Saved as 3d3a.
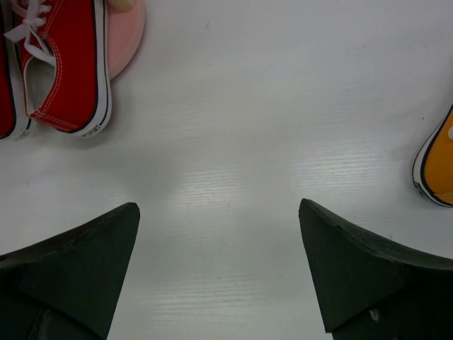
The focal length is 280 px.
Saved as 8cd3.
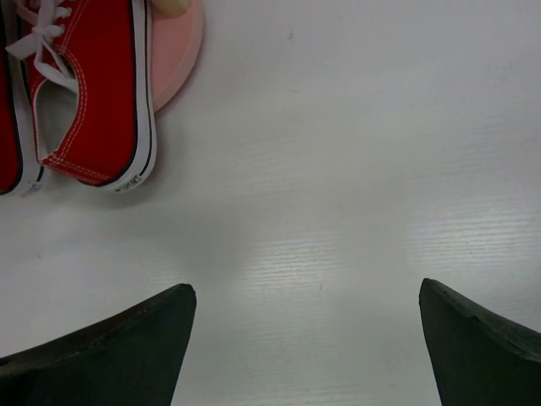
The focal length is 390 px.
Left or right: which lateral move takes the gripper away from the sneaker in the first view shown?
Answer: right
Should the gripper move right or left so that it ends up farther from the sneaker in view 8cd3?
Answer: right
